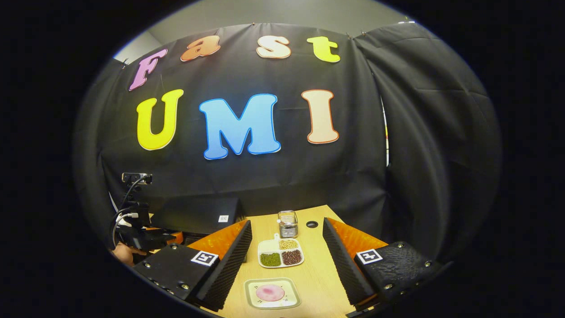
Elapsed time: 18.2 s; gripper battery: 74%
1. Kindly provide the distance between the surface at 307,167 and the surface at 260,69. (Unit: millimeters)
578 mm
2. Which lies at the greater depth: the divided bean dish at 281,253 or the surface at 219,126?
the surface at 219,126
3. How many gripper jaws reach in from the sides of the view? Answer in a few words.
Two jaws
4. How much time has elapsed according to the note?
The elapsed time is 18.2 s.
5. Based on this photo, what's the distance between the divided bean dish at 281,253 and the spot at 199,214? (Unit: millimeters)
320 mm
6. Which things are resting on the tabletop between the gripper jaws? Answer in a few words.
A jar, a divided dish, a square plate and a small dark round object
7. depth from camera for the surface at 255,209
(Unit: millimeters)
661 mm
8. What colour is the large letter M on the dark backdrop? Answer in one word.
Blue
